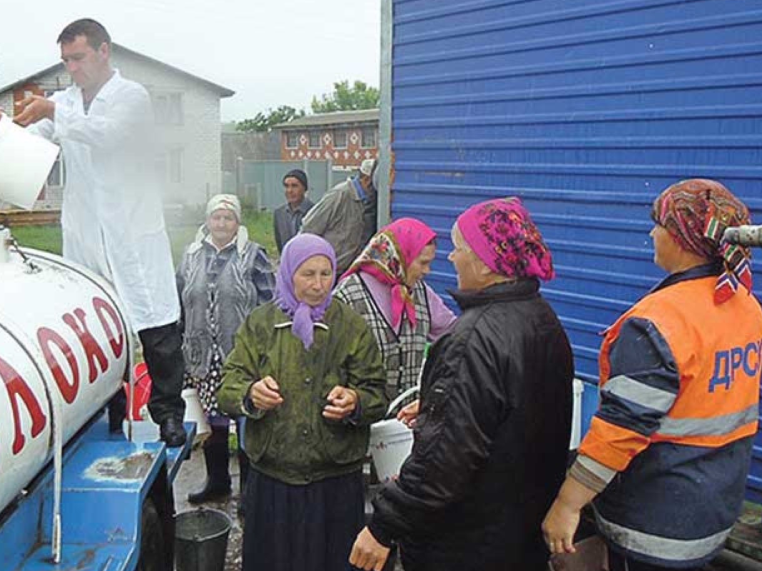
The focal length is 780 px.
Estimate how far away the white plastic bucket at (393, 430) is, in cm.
319.1
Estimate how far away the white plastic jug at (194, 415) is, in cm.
463.3
